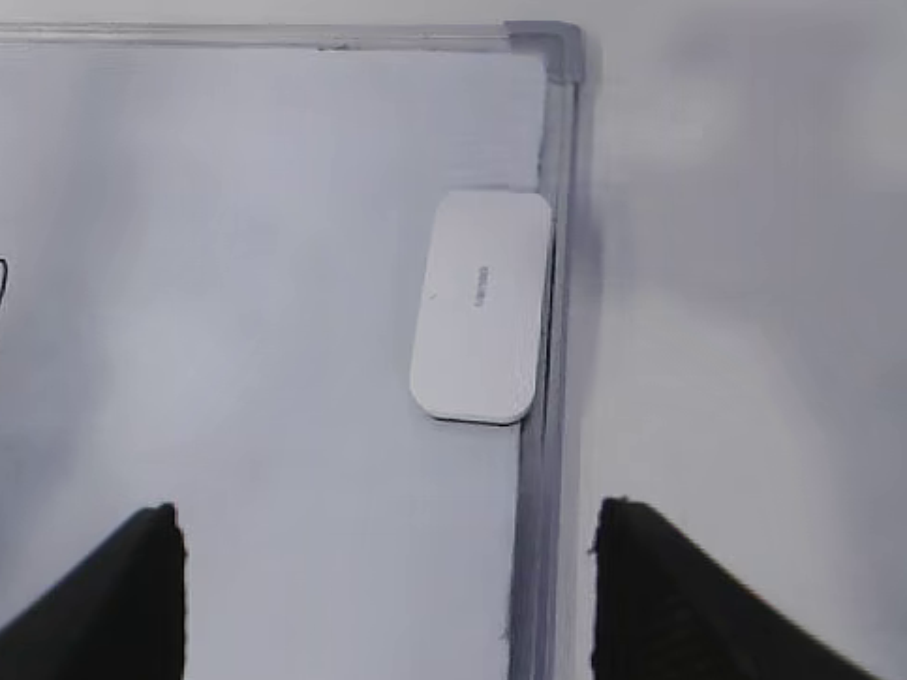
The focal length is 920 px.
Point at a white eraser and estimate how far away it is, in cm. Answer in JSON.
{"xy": [474, 367], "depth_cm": 45.1}
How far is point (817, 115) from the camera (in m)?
0.525
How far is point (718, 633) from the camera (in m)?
0.086
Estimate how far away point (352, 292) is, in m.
0.510
